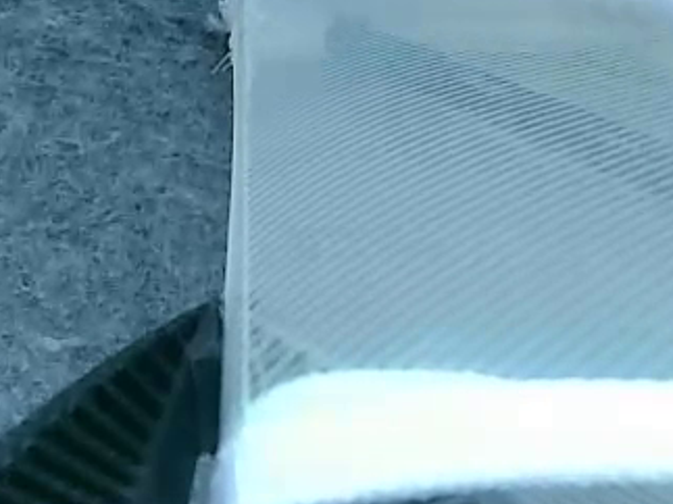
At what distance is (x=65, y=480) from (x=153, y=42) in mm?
191

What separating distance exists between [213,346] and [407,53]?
0.468 feet

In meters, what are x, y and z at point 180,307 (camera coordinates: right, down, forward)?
(-0.045, 0.016, 0.269)

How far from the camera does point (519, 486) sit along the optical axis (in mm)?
96

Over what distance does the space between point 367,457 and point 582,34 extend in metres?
0.193

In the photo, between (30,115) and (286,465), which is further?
(30,115)

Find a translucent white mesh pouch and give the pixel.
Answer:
[524, 194]

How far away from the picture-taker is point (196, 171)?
0.884 ft

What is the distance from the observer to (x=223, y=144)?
270mm

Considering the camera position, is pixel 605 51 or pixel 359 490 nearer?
pixel 359 490

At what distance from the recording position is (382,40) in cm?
25.4

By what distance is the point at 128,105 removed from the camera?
0.882ft

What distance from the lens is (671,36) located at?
26.7 cm

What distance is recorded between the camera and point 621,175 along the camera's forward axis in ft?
0.746

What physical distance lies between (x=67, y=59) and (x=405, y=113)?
0.103 m

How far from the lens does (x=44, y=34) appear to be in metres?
0.268

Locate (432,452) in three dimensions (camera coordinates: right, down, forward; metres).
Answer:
(0.009, 0.020, 0.096)
